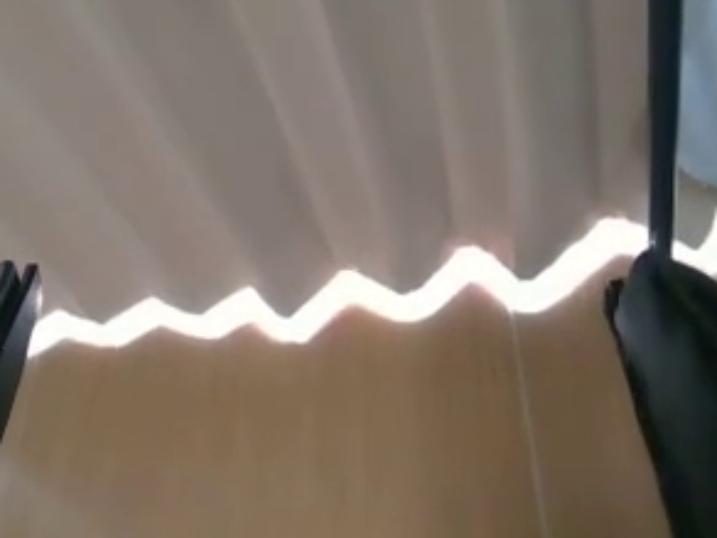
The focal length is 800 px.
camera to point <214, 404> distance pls 113.9 cm
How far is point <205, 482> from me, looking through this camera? 107.0 cm
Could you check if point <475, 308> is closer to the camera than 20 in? No
